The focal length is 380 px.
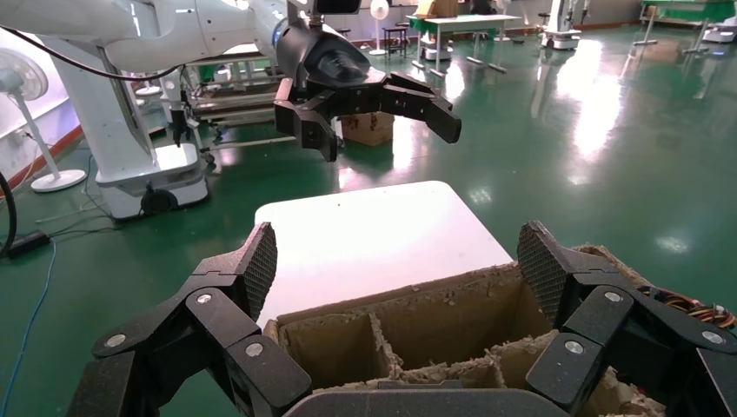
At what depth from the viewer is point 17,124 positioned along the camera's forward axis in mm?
2872

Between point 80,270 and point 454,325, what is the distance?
7.110 ft

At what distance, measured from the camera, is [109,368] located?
3.07 inches

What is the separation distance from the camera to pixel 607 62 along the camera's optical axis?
4.766 meters

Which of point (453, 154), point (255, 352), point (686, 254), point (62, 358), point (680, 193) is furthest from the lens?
point (453, 154)

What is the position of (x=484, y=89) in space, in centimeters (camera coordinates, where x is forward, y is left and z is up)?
(408.5, -122.7, 132.7)

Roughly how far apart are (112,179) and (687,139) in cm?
391.1

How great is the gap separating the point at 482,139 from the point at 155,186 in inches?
91.73

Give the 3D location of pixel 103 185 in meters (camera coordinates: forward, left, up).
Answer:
(2.090, 1.486, 0.151)

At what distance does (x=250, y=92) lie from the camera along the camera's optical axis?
3.052 meters

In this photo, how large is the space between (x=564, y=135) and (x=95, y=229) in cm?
333.9

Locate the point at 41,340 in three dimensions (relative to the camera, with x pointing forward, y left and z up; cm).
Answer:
(155.2, 136.3, -52.8)

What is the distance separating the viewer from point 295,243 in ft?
3.040

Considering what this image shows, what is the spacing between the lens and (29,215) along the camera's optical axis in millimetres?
2389

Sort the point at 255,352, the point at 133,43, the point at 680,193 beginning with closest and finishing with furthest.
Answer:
the point at 255,352
the point at 133,43
the point at 680,193

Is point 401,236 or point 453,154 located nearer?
point 401,236

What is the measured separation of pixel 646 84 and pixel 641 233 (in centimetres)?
288.9

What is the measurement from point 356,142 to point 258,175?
0.856 meters

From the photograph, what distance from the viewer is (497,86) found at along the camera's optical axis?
413.9 cm

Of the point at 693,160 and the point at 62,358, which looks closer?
the point at 62,358

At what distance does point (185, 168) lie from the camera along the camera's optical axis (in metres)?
2.260

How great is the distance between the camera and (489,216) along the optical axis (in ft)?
6.984
